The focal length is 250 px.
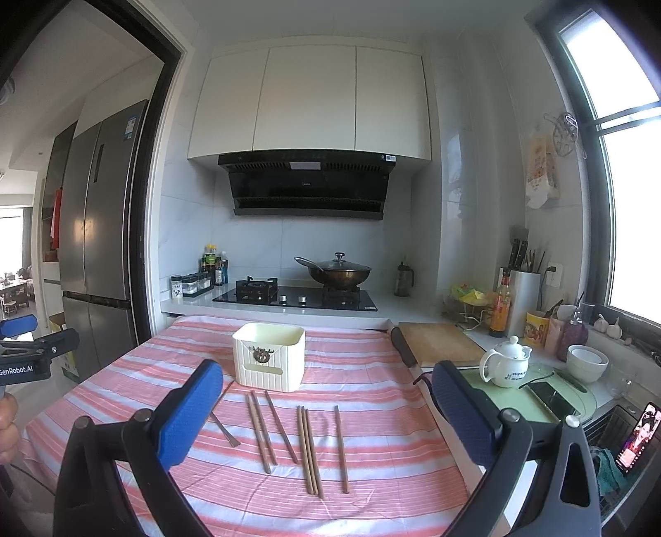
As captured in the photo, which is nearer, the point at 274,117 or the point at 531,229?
the point at 531,229

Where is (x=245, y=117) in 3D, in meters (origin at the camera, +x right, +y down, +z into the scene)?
(-0.418, -0.866, 1.057)

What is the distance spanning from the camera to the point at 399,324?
2.841 feet

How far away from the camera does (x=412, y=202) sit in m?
1.42

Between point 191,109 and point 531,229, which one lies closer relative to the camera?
point 531,229

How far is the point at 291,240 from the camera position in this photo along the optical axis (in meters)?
1.54

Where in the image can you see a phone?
(638,438)

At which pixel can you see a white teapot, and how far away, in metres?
(507,364), 0.411 metres

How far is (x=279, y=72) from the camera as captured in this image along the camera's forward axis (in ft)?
3.30

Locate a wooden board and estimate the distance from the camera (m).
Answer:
[438, 343], 0.685 m

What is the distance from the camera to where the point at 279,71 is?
1005 millimetres

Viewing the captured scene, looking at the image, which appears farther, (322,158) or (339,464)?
(322,158)

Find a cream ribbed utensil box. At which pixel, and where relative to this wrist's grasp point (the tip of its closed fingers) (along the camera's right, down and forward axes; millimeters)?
(269, 356), offset (-130, 124, 416)

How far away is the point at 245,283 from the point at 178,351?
635mm

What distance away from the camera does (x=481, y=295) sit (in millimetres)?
820

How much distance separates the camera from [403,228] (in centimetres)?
150.2

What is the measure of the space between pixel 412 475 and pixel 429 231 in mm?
1081

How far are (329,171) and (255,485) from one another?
1.33 meters

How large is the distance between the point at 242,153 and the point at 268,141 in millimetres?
146

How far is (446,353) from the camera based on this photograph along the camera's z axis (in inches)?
24.07

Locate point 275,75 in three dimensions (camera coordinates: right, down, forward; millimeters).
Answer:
(-275, -1143, 1009)
